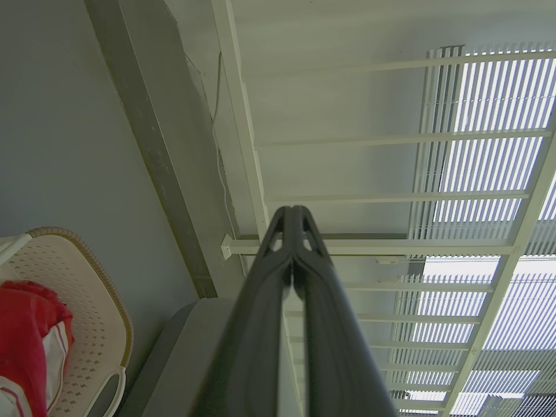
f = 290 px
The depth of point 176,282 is 874 mm.
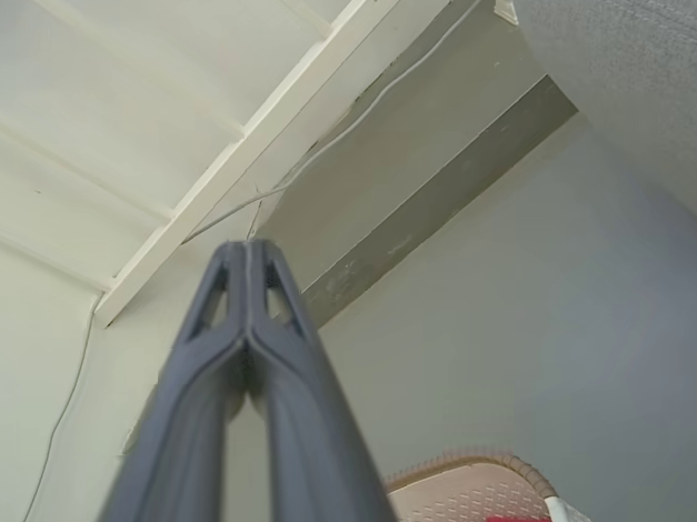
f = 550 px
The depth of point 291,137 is 1015 mm.
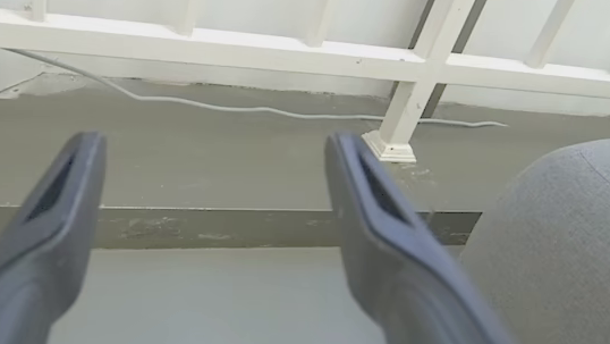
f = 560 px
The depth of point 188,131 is 862 mm.
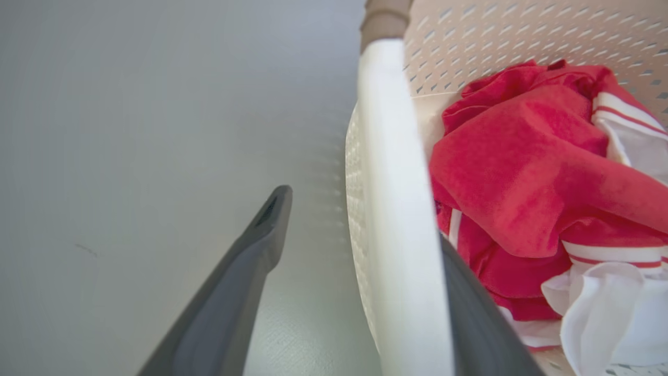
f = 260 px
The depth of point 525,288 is 156 mm.
